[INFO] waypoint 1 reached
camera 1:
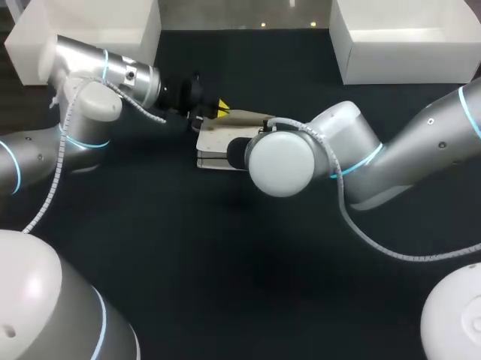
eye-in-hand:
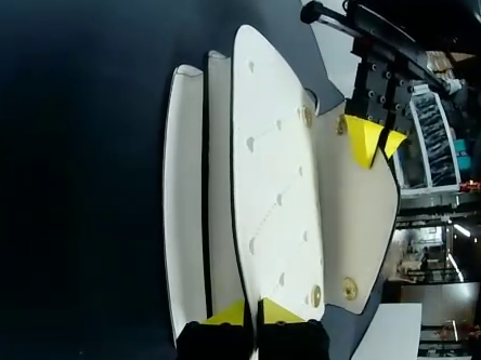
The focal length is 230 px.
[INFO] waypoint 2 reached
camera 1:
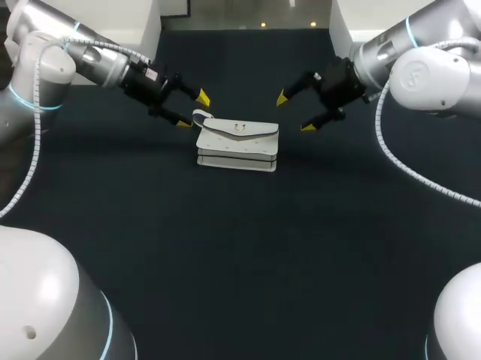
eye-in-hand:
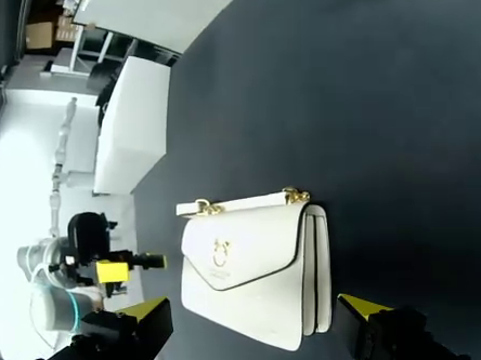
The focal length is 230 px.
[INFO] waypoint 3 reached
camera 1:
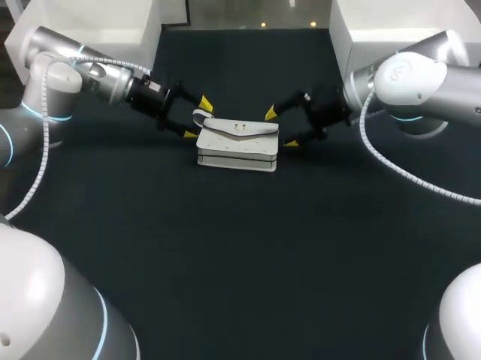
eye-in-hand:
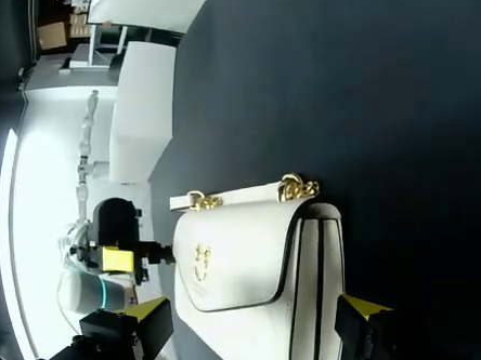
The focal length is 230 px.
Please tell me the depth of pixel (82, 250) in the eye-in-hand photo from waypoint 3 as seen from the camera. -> ~253 mm.
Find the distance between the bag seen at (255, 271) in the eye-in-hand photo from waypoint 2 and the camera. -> ~194 mm.
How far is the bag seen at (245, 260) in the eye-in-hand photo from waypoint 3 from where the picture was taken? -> ~133 mm.
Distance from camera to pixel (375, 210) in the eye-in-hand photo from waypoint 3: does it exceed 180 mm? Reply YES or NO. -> NO.
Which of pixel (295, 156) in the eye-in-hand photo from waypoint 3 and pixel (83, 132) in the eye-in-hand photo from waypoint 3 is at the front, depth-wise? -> Pixel (295, 156) in the eye-in-hand photo from waypoint 3.
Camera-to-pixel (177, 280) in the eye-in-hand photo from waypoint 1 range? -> ~124 mm.
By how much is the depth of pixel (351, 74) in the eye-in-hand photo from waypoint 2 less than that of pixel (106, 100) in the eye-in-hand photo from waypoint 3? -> 2680 mm.
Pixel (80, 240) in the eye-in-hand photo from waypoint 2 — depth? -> ~283 mm.
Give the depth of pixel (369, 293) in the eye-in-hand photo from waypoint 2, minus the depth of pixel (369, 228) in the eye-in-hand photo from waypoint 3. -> 43 mm.
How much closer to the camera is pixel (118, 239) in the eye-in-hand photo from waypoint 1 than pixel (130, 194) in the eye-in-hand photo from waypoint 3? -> 2563 mm.
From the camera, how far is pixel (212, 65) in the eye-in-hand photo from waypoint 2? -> ~436 mm.
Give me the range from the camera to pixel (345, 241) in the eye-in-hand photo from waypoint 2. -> ~194 mm.
